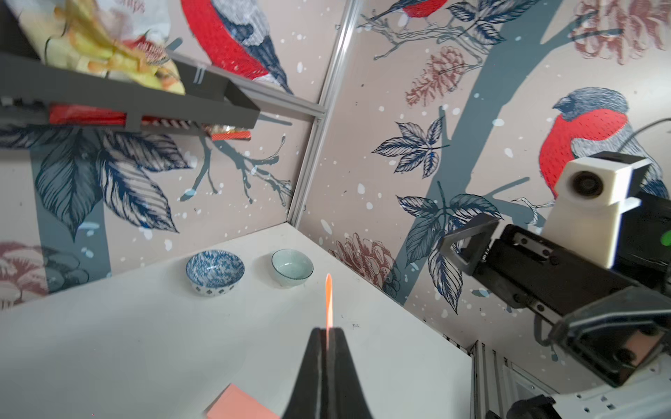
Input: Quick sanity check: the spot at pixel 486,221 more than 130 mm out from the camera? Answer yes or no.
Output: Yes
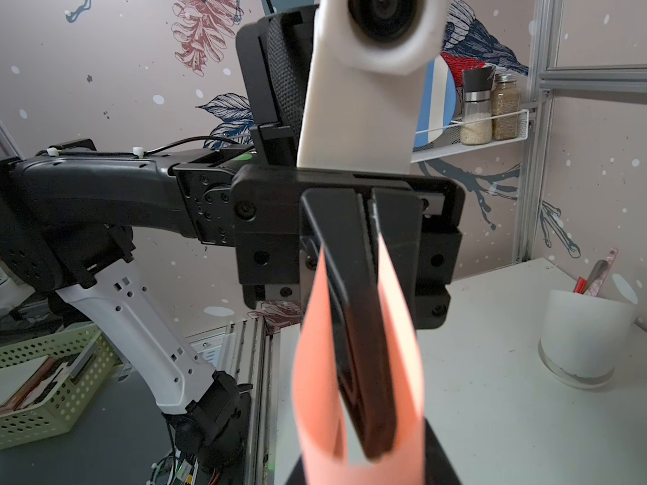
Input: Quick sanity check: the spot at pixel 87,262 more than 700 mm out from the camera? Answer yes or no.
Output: No
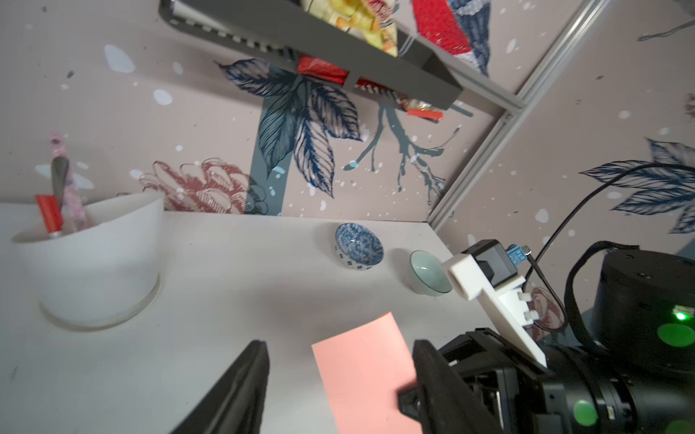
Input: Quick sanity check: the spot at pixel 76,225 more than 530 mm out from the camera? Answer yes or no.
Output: No
